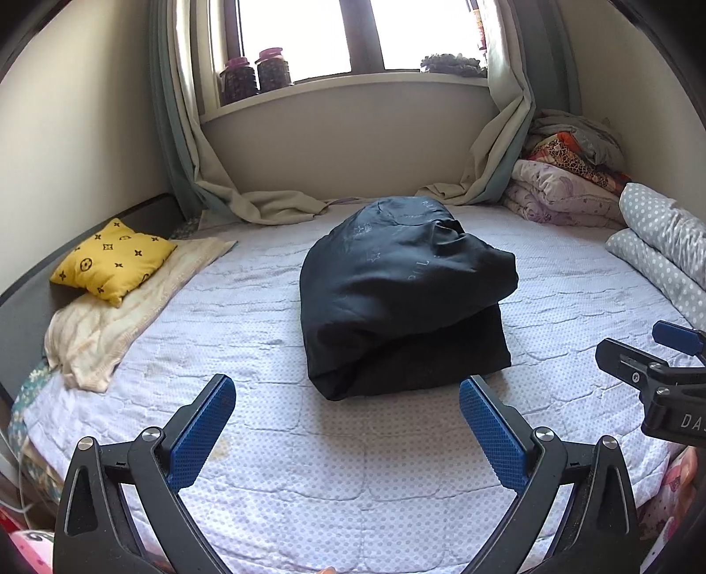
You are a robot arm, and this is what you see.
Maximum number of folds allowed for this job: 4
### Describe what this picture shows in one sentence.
A gripper with blue-padded fingers faces a bundled dark piece of fabric on a bed with a pale quilted cover, with a curtained window behind it.

### Give the range difference of the point at (569,307) relative to the dark navy garment at (404,296). [cm]
The point at (569,307) sits 10.3 cm further back.

### Taking 42 cm as the threshold, is the quilted bedspread at (353,481) beyond it from the camera? Answer yes or no.
No

### depth of the cream blanket at (115,318)
[cm]
About 46.5 cm from the camera.

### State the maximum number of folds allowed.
4 folds

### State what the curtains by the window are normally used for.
They are used to block light and give privacy.

### how about the point at (377,92), is it farther than 40 cm from the camera
Answer yes or no.
Yes

